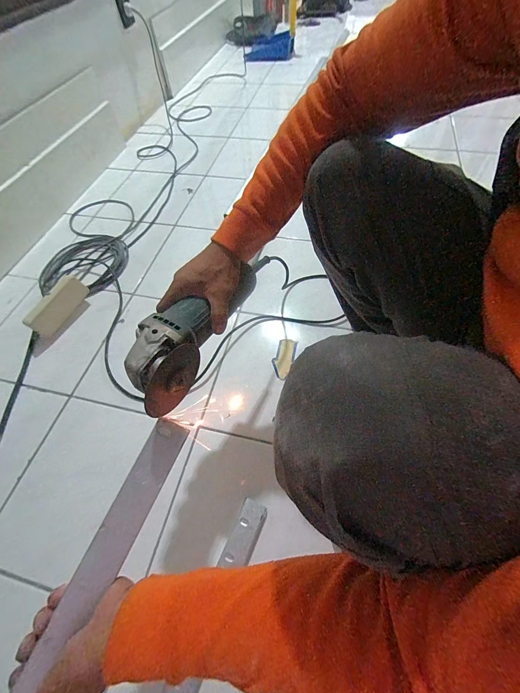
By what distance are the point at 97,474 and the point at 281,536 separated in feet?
1.153

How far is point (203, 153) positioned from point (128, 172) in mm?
292

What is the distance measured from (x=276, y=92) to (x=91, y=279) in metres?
1.298

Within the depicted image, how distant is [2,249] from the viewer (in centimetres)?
85.5

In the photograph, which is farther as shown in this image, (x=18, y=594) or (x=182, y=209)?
(x=182, y=209)

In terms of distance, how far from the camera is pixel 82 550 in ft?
1.583

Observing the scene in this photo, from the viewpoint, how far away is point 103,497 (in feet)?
1.713

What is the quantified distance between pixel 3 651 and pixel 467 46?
86.5 cm

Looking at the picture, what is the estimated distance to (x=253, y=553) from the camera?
1.520 ft

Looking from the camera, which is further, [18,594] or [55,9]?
[55,9]

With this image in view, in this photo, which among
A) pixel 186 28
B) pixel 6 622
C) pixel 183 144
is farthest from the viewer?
pixel 186 28

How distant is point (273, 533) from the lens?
482 mm

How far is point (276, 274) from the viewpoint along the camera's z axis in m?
0.763

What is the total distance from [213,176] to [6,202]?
24.81 inches

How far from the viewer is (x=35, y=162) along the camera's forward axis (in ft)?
2.811

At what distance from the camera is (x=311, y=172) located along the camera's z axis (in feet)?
1.133

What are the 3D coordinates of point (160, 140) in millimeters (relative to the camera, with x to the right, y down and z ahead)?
(-405, -839, 1187)

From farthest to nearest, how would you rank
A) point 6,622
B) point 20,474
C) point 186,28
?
point 186,28 → point 20,474 → point 6,622

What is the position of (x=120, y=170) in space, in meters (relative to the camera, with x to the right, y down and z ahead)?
(-0.521, -0.658, 1.090)

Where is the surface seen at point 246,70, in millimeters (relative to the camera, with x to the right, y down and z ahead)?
(-67, -1413, 1494)

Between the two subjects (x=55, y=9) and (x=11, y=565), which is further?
(x=55, y=9)

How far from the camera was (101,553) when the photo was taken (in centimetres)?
28.8

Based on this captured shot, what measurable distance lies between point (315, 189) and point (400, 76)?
0.121 m
